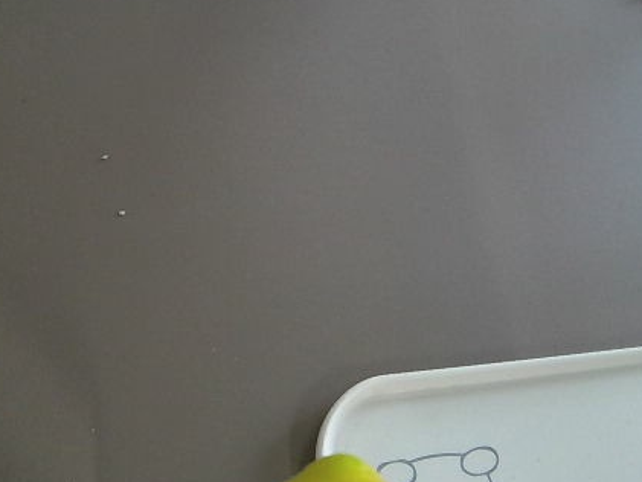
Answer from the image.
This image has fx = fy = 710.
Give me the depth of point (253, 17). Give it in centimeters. 35.2 centimeters
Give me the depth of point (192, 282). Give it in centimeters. 30.3 centimeters
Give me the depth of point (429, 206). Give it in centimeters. 35.3 centimeters
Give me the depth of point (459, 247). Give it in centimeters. 35.2 centimeters
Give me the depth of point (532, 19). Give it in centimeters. 41.3 centimeters
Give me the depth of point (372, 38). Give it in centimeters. 37.2 centimeters
